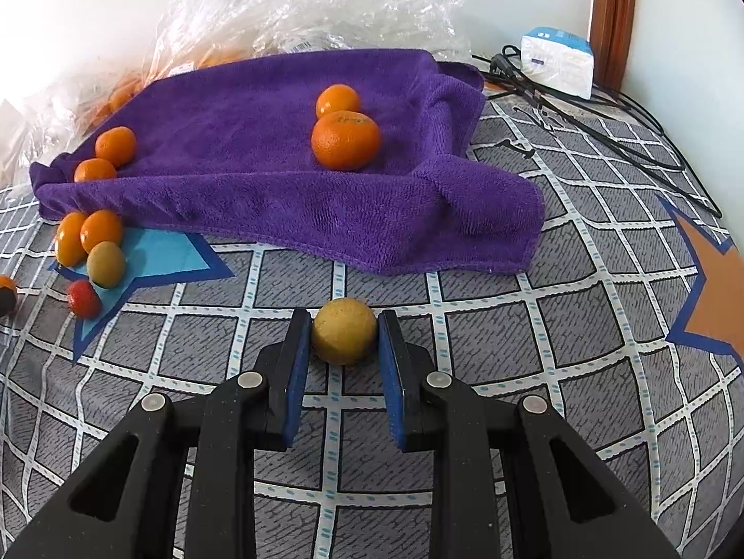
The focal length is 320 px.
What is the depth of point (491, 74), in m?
0.301
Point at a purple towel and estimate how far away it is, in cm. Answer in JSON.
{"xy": [223, 161], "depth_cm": 21.8}
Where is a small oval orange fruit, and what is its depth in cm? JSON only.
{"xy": [344, 138], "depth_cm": 17.6}
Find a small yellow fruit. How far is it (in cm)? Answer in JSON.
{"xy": [344, 330], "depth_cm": 10.7}
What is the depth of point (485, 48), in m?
0.389
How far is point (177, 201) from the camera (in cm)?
16.1
